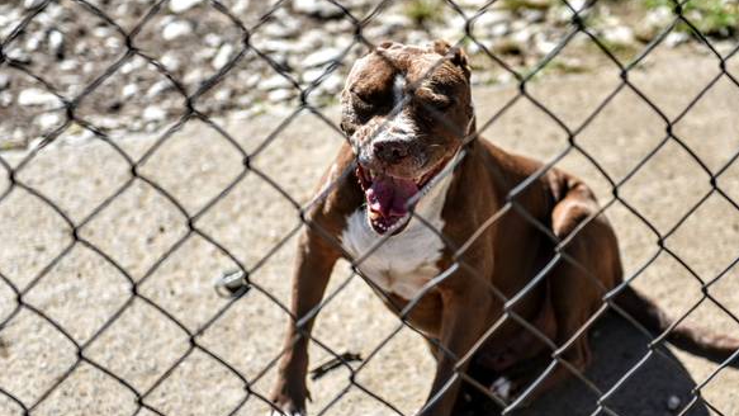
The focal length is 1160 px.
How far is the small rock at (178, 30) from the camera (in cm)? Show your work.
Endpoints: (161, 35), (190, 24)
Physical size ≈ 15.2 cm
Size in the image = √((190 − 161)² + (35 − 24)²) = 31 px
Distance = focal length × physical size ÷ size in the image = 1160 × 15.2 ÷ 31 = 568.8 cm
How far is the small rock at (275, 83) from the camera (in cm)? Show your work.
Endpoints: (257, 85), (294, 80)
Physical size ≈ 17.3 cm
Size in the image = √((294 − 257)² + (85 − 80)²) = 37 px
Distance = focal length × physical size ÷ size in the image = 1160 × 17.3 ÷ 37 = 542.4 cm
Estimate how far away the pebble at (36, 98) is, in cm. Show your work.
Endpoints: (17, 98), (61, 101)
Physical size ≈ 19.8 cm
Size in the image = √((61 − 17)² + (101 − 98)²) = 44 px
Distance = focal length × physical size ÷ size in the image = 1160 × 19.8 ÷ 44 = 522.0 cm
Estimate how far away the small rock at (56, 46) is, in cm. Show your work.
Endpoints: (55, 28), (57, 61)
Physical size ≈ 15.5 cm
Size in the image = √((57 − 55)² + (61 − 28)²) = 33 px
Distance = focal length × physical size ÷ size in the image = 1160 × 15.5 ÷ 33 = 544.8 cm
